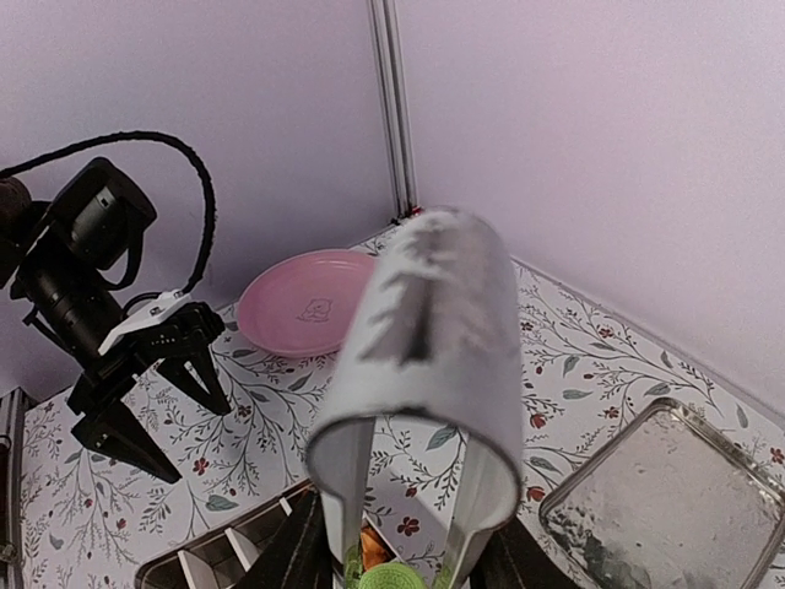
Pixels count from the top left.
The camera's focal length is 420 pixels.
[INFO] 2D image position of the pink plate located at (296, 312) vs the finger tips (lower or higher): higher
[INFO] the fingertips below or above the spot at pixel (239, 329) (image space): below
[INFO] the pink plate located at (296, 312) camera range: 20 inches
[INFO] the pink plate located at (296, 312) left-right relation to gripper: left
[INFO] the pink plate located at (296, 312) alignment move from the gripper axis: 5 inches left / 6 inches down
